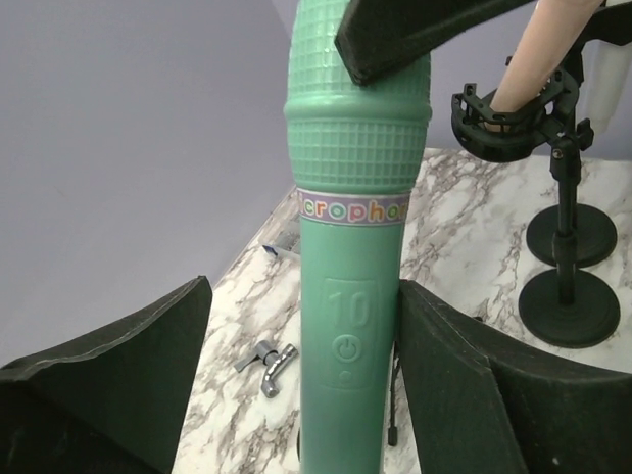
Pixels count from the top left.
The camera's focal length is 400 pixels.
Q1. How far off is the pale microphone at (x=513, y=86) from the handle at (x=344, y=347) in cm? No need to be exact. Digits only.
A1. 30

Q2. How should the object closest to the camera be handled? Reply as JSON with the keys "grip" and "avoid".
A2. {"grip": "hold it gently around the smooth shaft", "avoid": "pressing the power button or squeezing hard"}

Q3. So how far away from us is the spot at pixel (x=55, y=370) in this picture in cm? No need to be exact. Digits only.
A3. 7

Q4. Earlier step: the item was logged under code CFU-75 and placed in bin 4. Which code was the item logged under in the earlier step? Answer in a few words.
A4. CFU-75

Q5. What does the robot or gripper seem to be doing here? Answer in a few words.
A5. Handling a green toy microphone

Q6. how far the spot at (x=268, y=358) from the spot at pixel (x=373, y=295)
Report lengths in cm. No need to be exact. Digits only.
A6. 54

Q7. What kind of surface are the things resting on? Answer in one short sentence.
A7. They are on a white surface with a grey and brown marble pattern.

